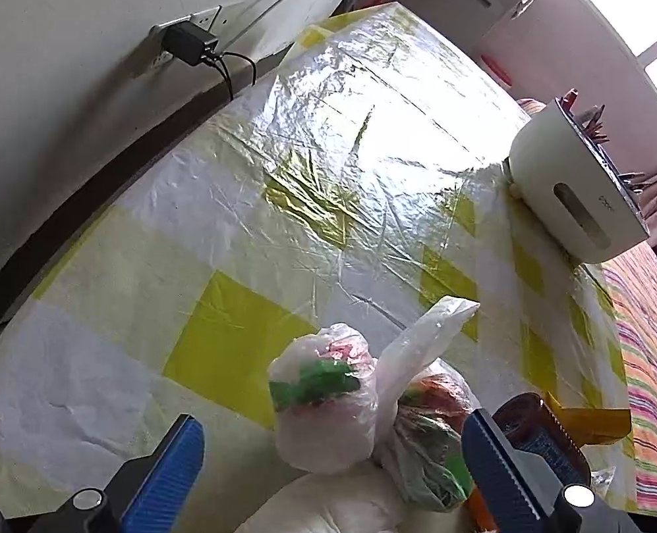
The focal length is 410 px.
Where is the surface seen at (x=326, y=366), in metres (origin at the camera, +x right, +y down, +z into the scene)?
(-0.001, 0.030, 0.120)

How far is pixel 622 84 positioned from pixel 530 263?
257.8 cm

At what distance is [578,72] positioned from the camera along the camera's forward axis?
6.550 ft

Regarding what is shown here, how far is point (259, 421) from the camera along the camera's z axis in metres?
0.151

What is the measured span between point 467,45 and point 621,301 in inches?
63.10

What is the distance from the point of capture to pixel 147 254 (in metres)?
0.161

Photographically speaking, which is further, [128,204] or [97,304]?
[128,204]

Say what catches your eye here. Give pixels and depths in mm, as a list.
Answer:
- trash [327,409]: 117 mm
- bench [215,231]: 187 mm

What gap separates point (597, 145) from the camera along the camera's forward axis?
1.496 feet

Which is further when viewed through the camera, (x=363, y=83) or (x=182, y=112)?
(x=182, y=112)

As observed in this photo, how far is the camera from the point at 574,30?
182.6 cm

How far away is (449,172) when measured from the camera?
375mm

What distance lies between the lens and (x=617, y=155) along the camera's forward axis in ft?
7.291

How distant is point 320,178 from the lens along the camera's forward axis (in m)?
0.253

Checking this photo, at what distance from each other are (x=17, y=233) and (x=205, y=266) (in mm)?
426

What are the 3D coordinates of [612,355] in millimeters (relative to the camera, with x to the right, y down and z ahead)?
(373, 107, 426)

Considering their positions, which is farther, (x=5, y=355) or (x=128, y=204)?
(x=128, y=204)

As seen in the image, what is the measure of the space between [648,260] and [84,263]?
1515 mm
